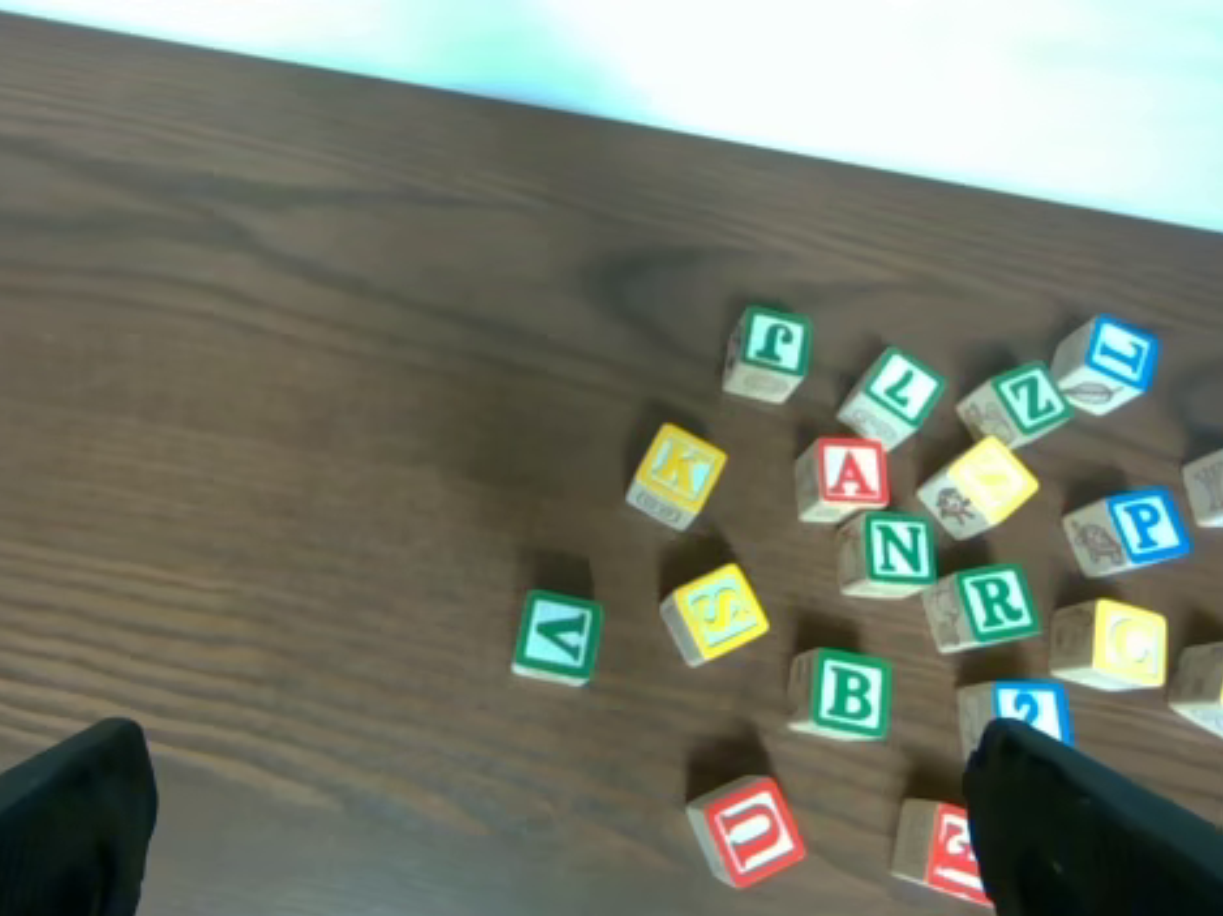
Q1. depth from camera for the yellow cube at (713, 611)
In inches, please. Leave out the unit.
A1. 13.2

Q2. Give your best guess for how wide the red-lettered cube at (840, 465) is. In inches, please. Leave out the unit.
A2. 1.5

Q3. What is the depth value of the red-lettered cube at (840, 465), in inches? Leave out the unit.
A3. 14.1

